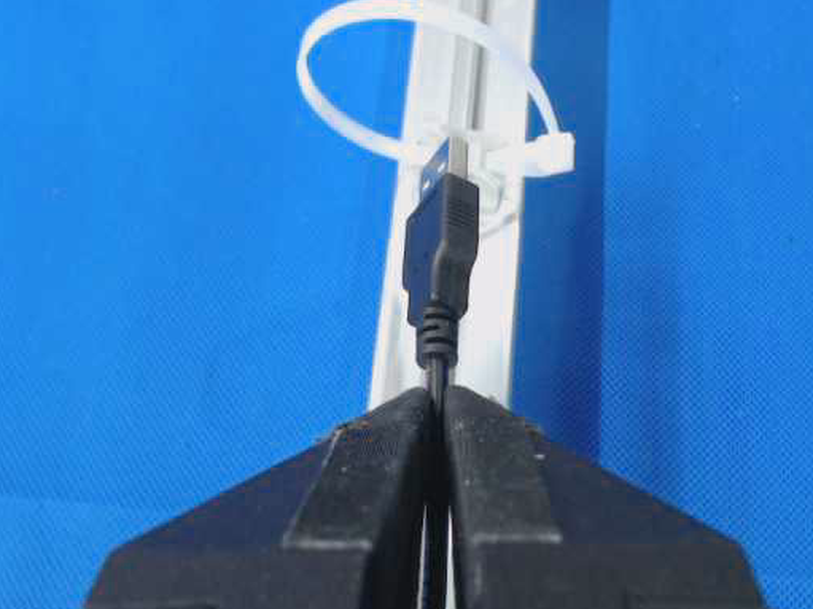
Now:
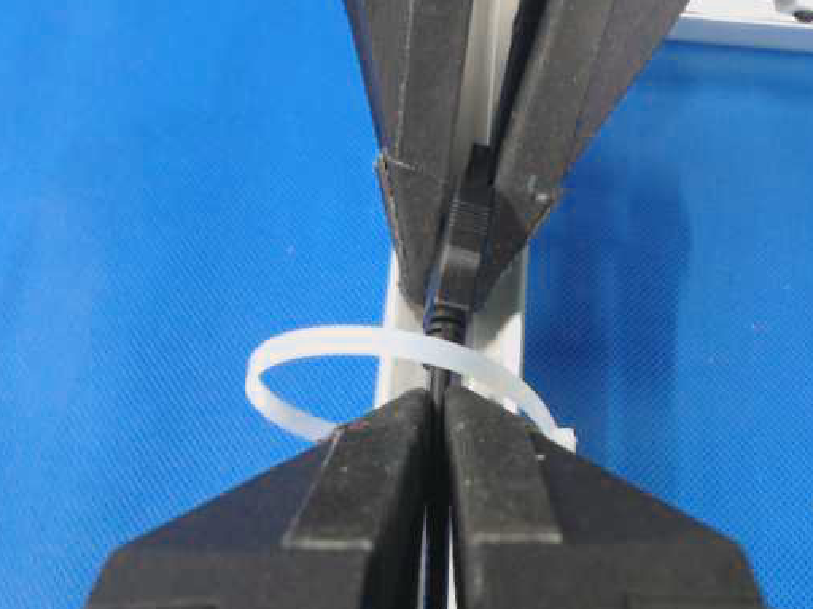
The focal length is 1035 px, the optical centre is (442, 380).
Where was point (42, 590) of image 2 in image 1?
[122, 299]
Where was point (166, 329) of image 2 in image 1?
[220, 99]
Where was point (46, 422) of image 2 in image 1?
[120, 170]
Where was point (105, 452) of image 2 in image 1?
[171, 194]
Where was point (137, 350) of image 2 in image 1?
[196, 115]
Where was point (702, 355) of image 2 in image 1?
[685, 120]
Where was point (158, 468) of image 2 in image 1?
[217, 206]
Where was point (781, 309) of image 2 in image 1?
[755, 84]
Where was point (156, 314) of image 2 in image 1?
[211, 86]
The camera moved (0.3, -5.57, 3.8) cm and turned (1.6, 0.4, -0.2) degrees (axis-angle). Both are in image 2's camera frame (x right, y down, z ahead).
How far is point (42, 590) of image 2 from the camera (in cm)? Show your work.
Match in image 1: (122, 299)
Lens distortion: small
Corrected for the turn = (122, 299) rotated by (-1.6, -0.4, 0.2) degrees = (115, 327)
Parallax in y = 327 − 590 = -263 px
Pixels from centre = 327 − 380 = -53 px
Depth = (focal length × move down − pixels from centre × move ahead) ÷ parallax = (1035 × (-5.57) − (-53) × 3.8) ÷ (-263) = (-5764.95 − (-201.4)) ÷ (-263) = -5563.55 ÷ (-263) = 21.2 cm
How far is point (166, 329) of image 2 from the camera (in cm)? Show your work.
Match in image 1: (220, 99)
Lens distortion: small
Corrected for the turn = (220, 99) rotated by (-1.6, -0.4, 0.2) degrees = (215, 129)
Parallax in y = 129 − 329 = -200 px
Pixels from centre = 129 − 380 = -251 px
Depth = (focal length × move down − pixels from centre × move ahead) ÷ parallax = (1035 × (-5.57) − (-251) × 3.8) ÷ (-200) = (-5764.95 − (-953.8)) ÷ (-200) = -4811.15 ÷ (-200) = 24.1 cm
